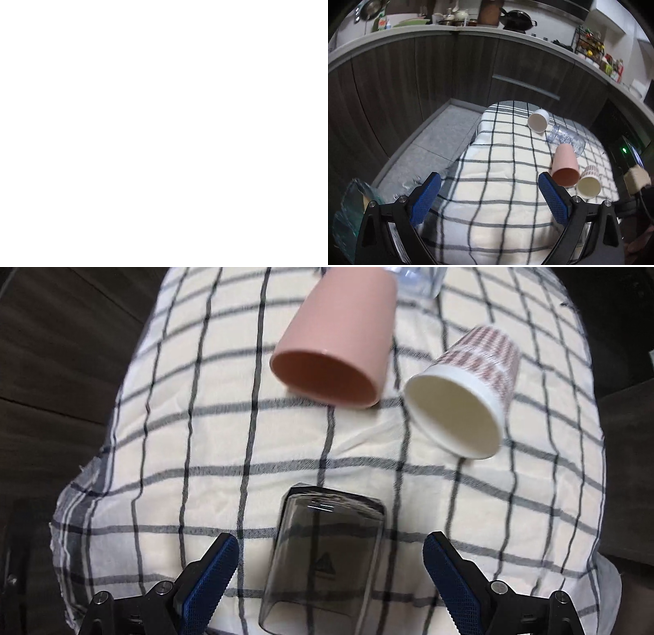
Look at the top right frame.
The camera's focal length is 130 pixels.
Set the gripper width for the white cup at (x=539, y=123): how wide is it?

2.6 inches.

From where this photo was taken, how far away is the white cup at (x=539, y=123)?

15.2 inches.

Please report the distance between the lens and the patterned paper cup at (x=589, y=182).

9.1 inches.

